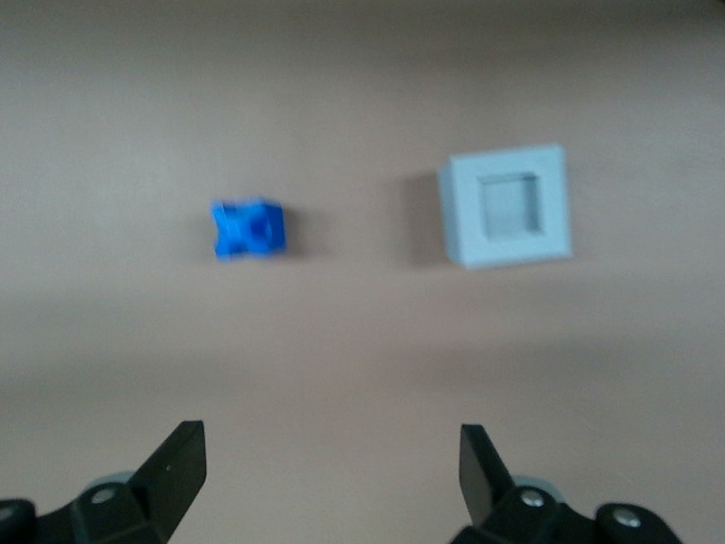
Q: Given 24 cm, is the spot at pixel x=42, y=196 nearer the camera than that?
A: No
Q: Quick check: how far is the spot at pixel x=583, y=473 from the spot at pixel x=101, y=185?
A: 57.7 cm
Q: How far off is the spot at pixel x=527, y=217 from whoever took this picture?
A: 37.1 cm
